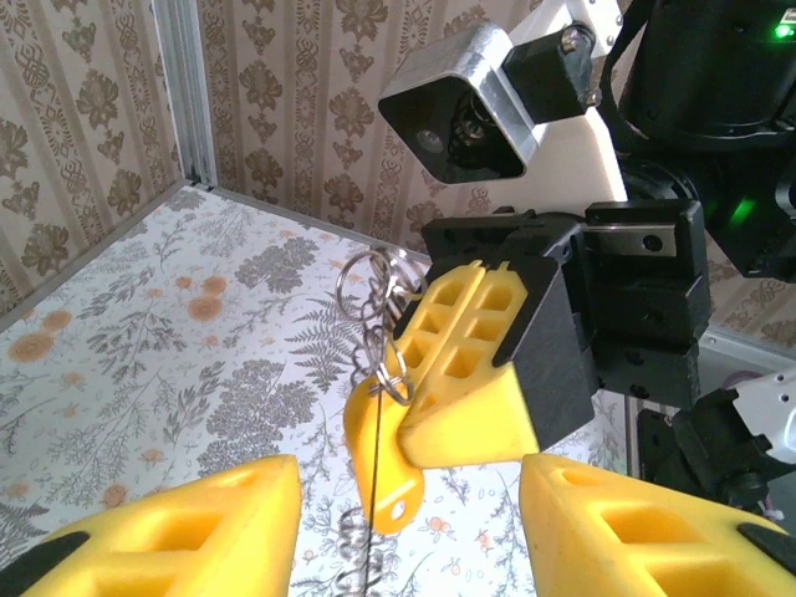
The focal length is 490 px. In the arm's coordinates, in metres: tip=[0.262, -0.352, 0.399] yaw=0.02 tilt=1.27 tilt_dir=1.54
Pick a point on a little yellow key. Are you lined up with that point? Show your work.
Little yellow key: at (388, 467)
Going straight down, the gripper lands: below the picture
Gap right in the picture ≈ -0.001 m
Gap up in the picture ≈ 0.021 m
Picture right, in the arm's axes = (cos(yaw), sin(yaw)) = (cos(0.02), sin(0.02)) = (1.000, 0.020)
Picture up, in the arm's axes = (-sin(yaw), cos(yaw)) = (-0.020, 1.000)
Move = gap right × picture right + gap up × picture up = -0.001 × (1.000, 0.020) + 0.021 × (-0.020, 1.000) = (-0.001, 0.021) m
Target = tip + move = (0.262, -0.352) + (-0.001, 0.021) = (0.261, -0.331) m
Length of the move = √((-0.001)² + 0.021²) = 0.021 m
Lined up (within 0.02 m)? 0.021 ≥ 0.02, so no
